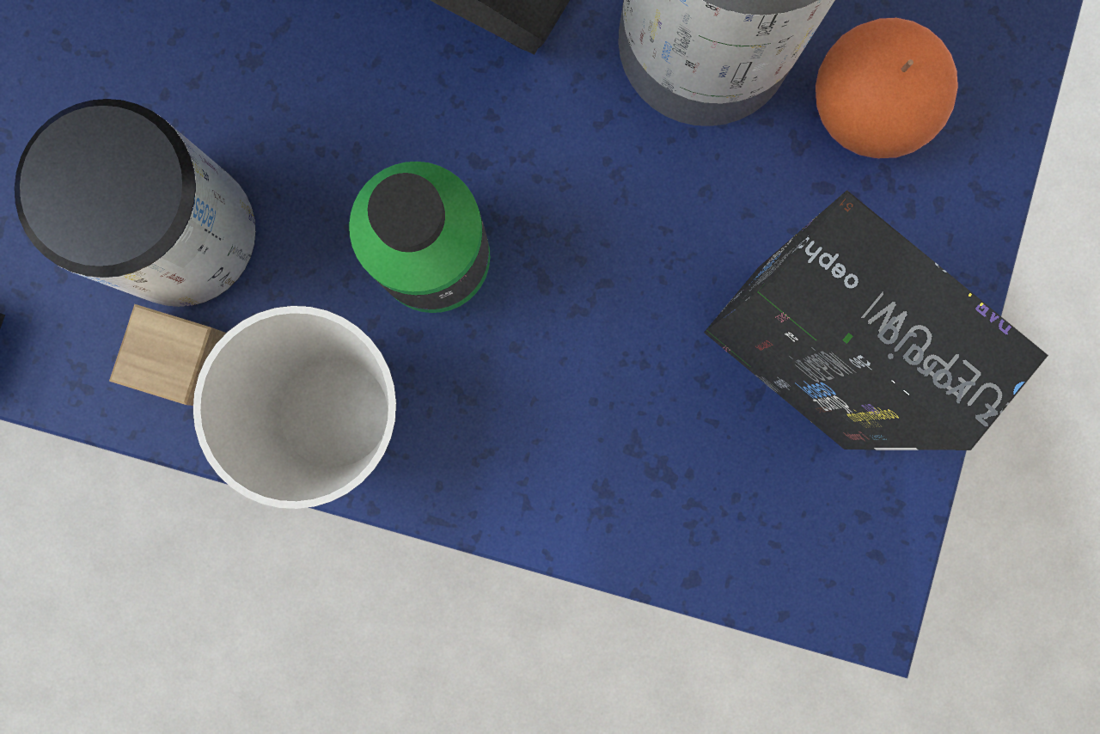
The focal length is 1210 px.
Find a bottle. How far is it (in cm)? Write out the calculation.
Location: (421, 236)
Edges: (377, 281), (469, 190)
Size in pixels = sqrt((469 - 377)^2 + (281 - 190)^2) = 129 px
Physical size: about 5.5 cm
Depth = focal length * physical size / size in pixels = 1210 * 5.5 / 129 = 51.6 cm
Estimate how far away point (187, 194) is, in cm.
49.1
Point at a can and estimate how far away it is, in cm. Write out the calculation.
Location: (133, 204)
Edges: (98, 281), (175, 129)
Size in pixels = sqrt((175 - 98)^2 + (281 - 129)^2) = 170 px
Physical size: about 6.9 cm
Depth = focal length * physical size / size in pixels = 1210 * 6.9 / 170 = 49.1 cm
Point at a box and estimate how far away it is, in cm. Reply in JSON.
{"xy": [875, 338], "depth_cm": 41.5}
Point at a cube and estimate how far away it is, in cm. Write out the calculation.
Location: (163, 354)
Edges: (156, 394), (179, 318)
Size in pixels = sqrt((179 - 156)^2 + (394 - 318)^2) = 79 px
Physical size: about 3.7 cm
Depth = focal length * physical size / size in pixels = 1210 * 3.7 / 79 = 56.7 cm
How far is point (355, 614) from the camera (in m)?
1.344
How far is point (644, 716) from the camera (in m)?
1.336
